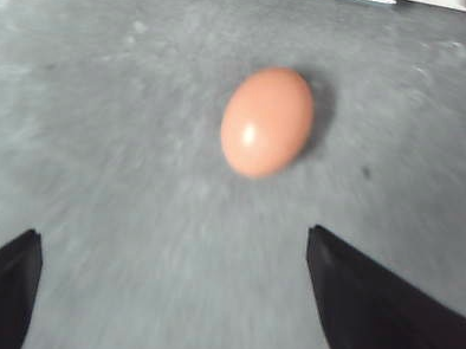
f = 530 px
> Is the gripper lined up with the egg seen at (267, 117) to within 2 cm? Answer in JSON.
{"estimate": false}
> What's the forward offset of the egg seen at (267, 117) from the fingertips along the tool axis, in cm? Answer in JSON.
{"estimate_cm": 14.2}
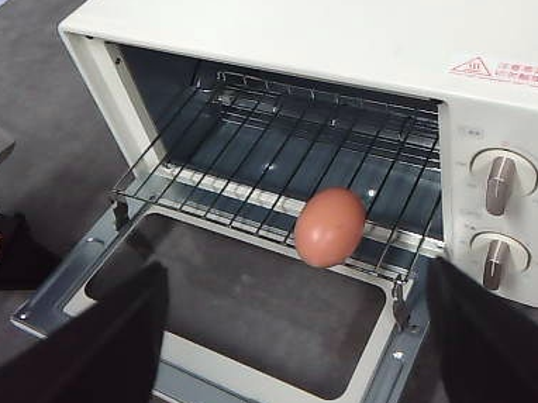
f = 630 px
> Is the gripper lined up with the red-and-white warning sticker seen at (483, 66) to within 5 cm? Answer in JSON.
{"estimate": false}
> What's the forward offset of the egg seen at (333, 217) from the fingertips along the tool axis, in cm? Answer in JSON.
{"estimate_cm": 27.7}
